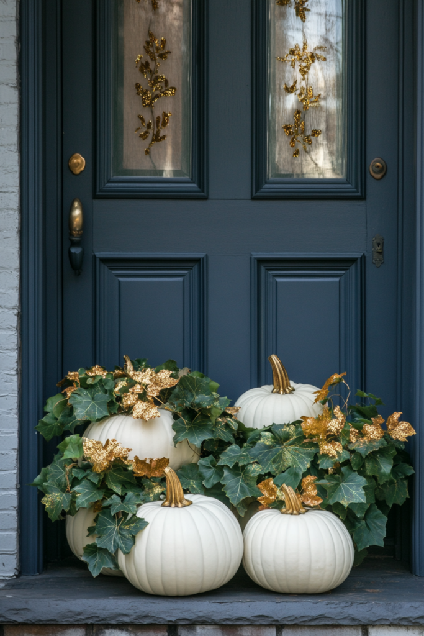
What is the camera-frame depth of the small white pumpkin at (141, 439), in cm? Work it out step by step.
Edges: (86, 427), (199, 457)
Real span across the line of sight ≈ 29.2 cm
Span in the image = √((199 − 86)² + (457 − 427)²) = 117 px
Focal length ≈ 1460 px
Depth = focal length × real span ÷ span in the image = 1460 × 29.2 ÷ 117 = 364.4 cm
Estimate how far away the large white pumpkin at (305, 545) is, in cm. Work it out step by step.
Edges: (243, 538), (351, 538)
Real span across the line of sight ≈ 26.3 cm
Span in the image = 351 − 243 = 108 px
Depth = focal length × real span ÷ span in the image = 1460 × 26.3 ÷ 108 = 355.5 cm
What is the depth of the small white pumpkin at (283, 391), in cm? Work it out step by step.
Edges: (271, 365), (323, 406)
Real span across the line of sight ≈ 17.1 cm
Span in the image = √((323 − 271)² + (406 − 365)²) = 66 px
Depth = focal length × real span ÷ span in the image = 1460 × 17.1 ÷ 66 = 378.3 cm
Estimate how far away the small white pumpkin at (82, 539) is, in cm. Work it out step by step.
Edges: (80, 508), (109, 575)
Real span across the line of sight ≈ 18.4 cm
Span in the image = √((109 − 80)² + (575 − 508)²) = 73 px
Depth = focal length × real span ÷ span in the image = 1460 × 18.4 ÷ 73 = 368.0 cm
